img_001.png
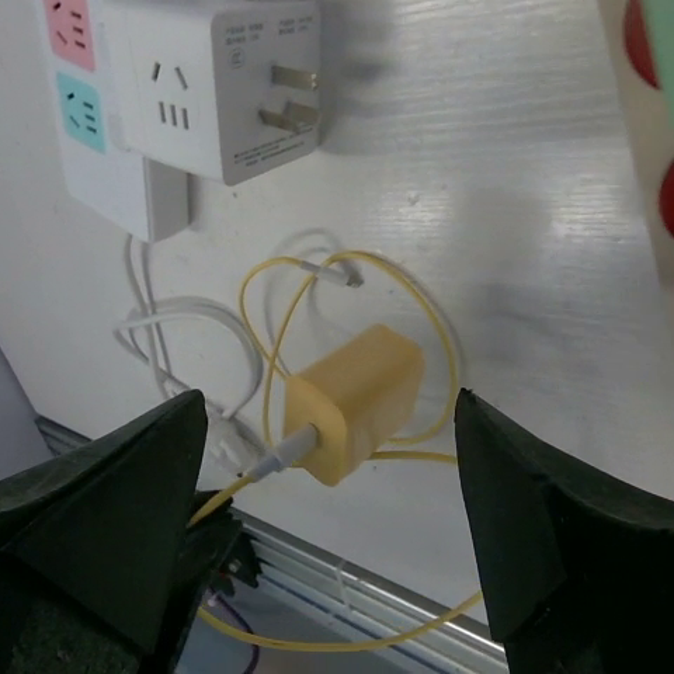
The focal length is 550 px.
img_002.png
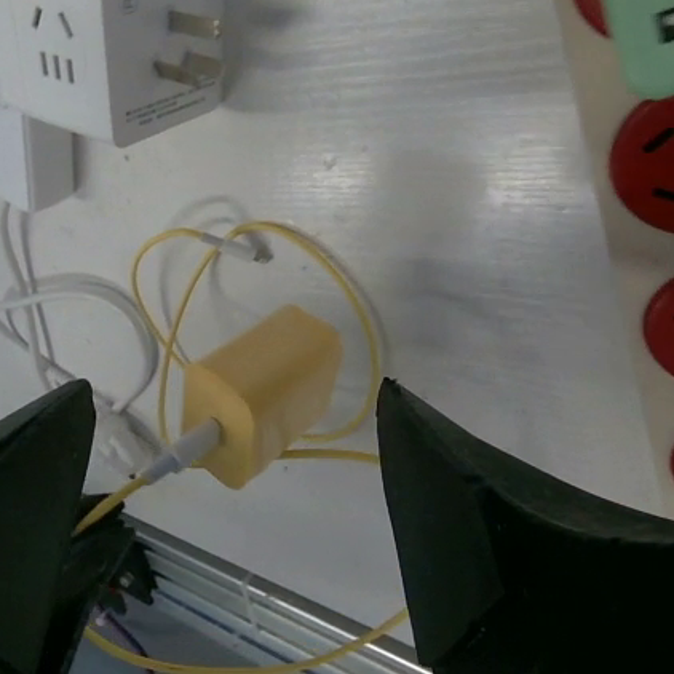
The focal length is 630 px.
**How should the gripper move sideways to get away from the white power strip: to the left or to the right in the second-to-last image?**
Right

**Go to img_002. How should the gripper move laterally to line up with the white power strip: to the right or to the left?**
Left

